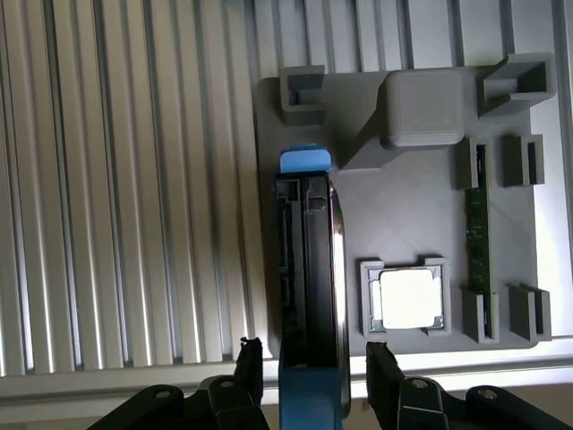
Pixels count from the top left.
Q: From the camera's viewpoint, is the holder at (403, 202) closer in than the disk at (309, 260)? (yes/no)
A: No.
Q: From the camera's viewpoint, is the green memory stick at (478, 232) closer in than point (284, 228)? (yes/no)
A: No.
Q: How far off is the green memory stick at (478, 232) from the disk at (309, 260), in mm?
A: ~184 mm.
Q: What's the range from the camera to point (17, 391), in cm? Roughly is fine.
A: ~28 cm.
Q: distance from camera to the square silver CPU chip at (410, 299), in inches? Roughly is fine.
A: ~10 in.
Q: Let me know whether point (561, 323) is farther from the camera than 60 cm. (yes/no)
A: No.
